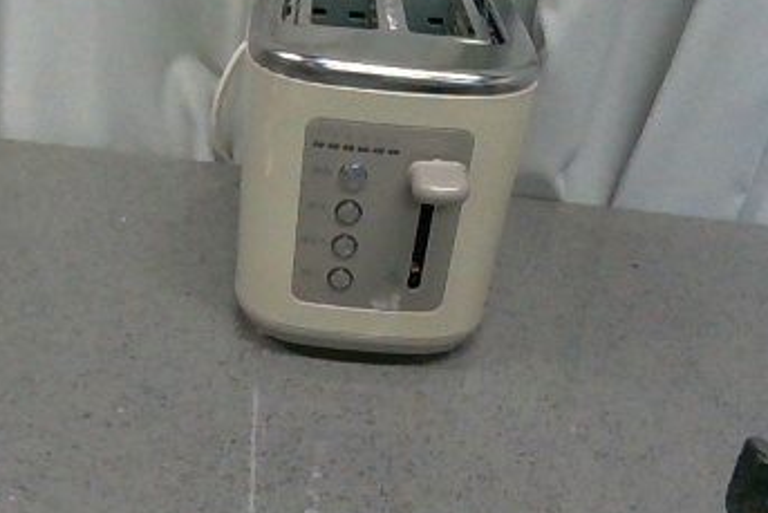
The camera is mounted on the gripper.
From the viewpoint of this photo, the cream toaster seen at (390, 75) is 17 inches away.
The cream toaster lies to the gripper's right.
